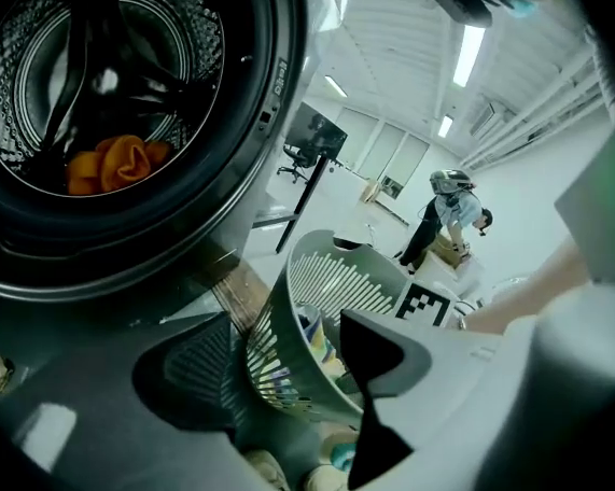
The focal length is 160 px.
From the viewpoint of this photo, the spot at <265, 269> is 39.5 in away.
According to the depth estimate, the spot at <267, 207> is 33.3 in from the camera.
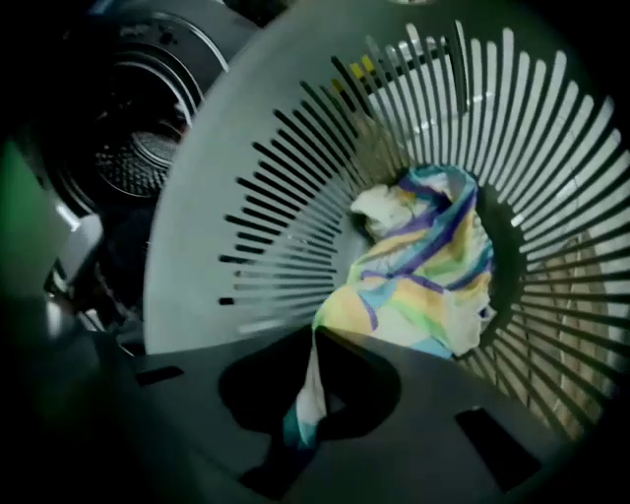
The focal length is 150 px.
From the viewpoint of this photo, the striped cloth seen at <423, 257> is 7.9 in away.
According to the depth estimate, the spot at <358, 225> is 11.1 in from the camera.
